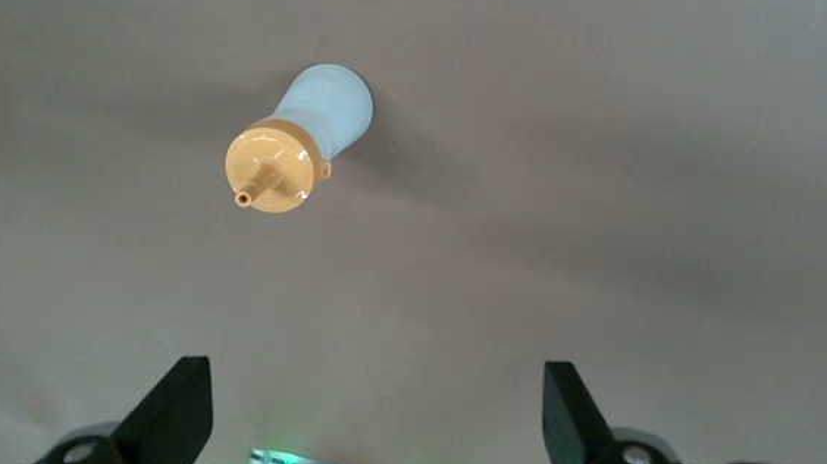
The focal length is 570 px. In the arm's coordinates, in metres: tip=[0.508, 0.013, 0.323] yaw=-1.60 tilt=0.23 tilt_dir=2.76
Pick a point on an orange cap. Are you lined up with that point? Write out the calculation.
Orange cap: at (276, 165)
Going straight down, the gripper lands at: (433, 110)
Gap right in the image ~ -0.082 m
Gap up in the image ~ 0.007 m, ignoring height (the point only appears below the landing spot because of the viewpoint)
Image right, in the arm's axes = (cos(yaw), sin(yaw)) = (cos(-1.60), sin(-1.60)) = (-0.029, -1.000)
Image up, in the arm's axes = (-sin(yaw), cos(yaw)) = (1.000, -0.029)
Move = gap right * image right + gap up * image up = -0.082 * (-0.029, -1.000) + 0.007 * (1.000, -0.029) = (0.009, 0.082) m
Goal = tip + move = (0.508, 0.013) + (0.009, 0.082) = (0.517, 0.095) m
Distance to move = sqrt(0.009**2 + 0.082**2) = 0.082 m
Lined up (within 0.02 m)? 0.082 >= 0.02, so no
